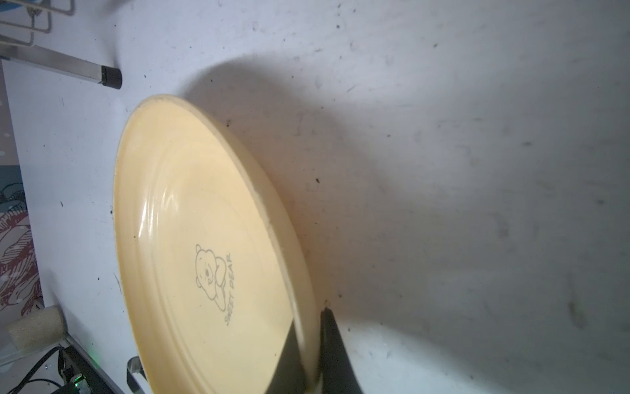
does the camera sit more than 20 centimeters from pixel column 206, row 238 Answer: No
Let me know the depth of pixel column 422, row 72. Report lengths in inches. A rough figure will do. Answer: 3
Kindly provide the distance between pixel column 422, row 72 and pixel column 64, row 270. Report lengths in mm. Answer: 530
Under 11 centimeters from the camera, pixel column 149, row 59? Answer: No
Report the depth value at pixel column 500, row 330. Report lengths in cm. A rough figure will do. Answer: 8
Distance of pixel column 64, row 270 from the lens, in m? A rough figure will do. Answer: 0.35
